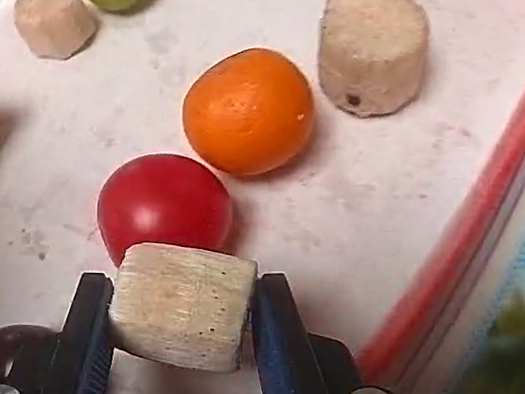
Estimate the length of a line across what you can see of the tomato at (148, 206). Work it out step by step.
Real size ~ 3.1 cm
Edge pixels: (96, 213), (229, 196)
Size in pixels = sqrt((229 - 96)**2 + (213 - 196)**2) = 134 px
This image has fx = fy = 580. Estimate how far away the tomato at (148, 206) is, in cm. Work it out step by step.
Distance = focal length * real size / size in pixels = 580 * 3.1 / 134 = 13.4 cm
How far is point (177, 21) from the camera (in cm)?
20.2
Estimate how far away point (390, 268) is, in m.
0.137
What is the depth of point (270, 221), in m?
0.151
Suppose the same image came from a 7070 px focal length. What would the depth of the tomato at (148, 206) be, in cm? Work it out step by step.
Distance = focal length * real size / size in pixels = 7070 * 3.1 / 134 = 163.6 cm
